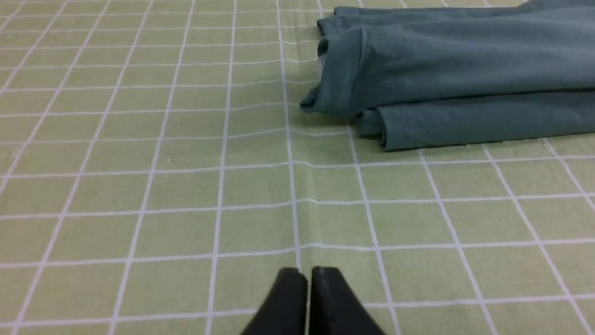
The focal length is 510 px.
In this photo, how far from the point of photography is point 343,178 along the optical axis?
0.340 metres

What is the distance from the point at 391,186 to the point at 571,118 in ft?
0.491

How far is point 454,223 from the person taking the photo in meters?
0.308

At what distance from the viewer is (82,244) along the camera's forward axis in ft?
0.951

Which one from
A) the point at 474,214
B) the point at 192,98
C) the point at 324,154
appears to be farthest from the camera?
the point at 192,98

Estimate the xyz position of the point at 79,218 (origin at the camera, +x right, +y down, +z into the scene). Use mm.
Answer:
(-131, 30, 306)

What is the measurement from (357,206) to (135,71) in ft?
0.813

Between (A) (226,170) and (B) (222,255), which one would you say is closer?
(B) (222,255)

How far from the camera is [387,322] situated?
0.252 m

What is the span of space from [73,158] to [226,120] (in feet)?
0.366

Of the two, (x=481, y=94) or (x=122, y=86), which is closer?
(x=481, y=94)

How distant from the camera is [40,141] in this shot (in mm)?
367

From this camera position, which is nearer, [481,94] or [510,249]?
[510,249]

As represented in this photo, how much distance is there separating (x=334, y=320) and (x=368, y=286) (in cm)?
18.7

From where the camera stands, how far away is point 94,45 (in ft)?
1.593

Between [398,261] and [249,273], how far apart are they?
8.3 cm

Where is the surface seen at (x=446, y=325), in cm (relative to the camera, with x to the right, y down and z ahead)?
(7.4, 7.9, 25.1)

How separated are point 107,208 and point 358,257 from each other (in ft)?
0.513

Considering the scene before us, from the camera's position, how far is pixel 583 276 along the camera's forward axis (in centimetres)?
27.8

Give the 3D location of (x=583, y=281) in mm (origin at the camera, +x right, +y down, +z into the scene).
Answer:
(155, 62, 275)

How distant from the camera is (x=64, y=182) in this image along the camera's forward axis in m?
0.332

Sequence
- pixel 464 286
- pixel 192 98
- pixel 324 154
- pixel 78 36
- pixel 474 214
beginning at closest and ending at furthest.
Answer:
pixel 464 286 → pixel 474 214 → pixel 324 154 → pixel 192 98 → pixel 78 36

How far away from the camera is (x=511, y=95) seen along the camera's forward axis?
36.7 cm
